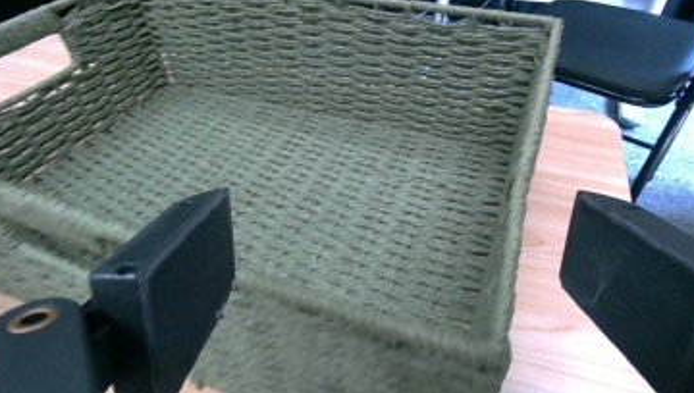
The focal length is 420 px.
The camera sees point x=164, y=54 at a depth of 17 inches.
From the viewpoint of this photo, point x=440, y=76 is 13 inches away.
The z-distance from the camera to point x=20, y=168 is 14 inches.
